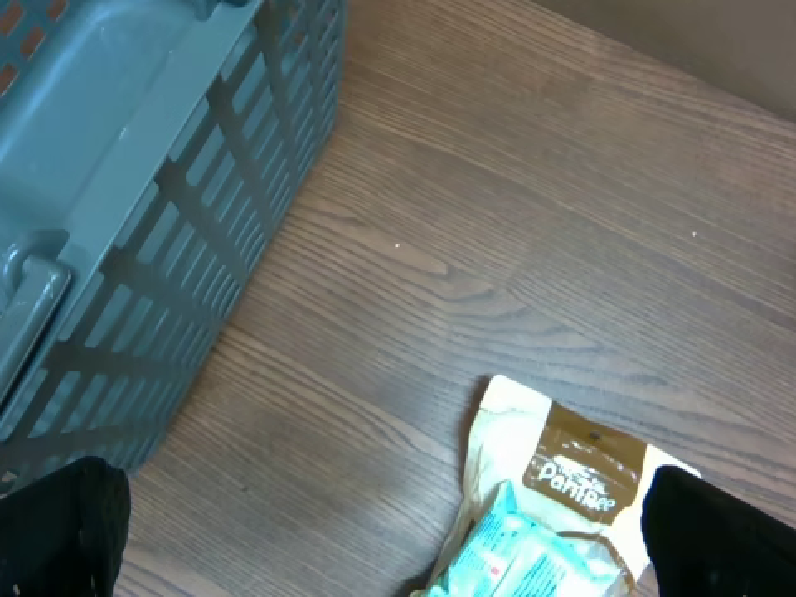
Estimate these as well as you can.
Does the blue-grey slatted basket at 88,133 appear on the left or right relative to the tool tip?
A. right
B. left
B
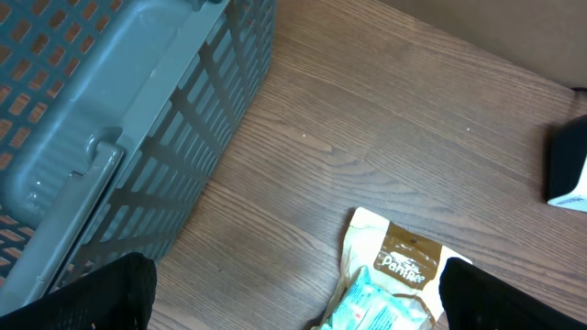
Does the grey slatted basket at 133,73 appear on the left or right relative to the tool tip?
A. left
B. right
A
